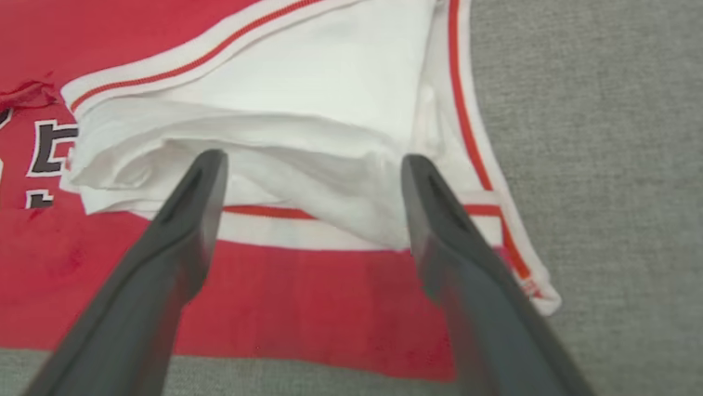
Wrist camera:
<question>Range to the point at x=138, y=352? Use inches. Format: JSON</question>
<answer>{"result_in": 2.6}</answer>
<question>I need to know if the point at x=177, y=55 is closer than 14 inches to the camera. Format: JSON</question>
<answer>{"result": true}</answer>
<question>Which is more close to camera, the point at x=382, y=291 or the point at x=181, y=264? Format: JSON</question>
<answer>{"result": "point at x=181, y=264"}</answer>
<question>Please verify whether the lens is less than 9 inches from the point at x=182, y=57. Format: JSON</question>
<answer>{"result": true}</answer>
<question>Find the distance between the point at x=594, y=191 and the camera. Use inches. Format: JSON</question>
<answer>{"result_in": 5.8}</answer>
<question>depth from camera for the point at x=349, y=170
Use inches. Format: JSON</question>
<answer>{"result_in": 5.7}</answer>
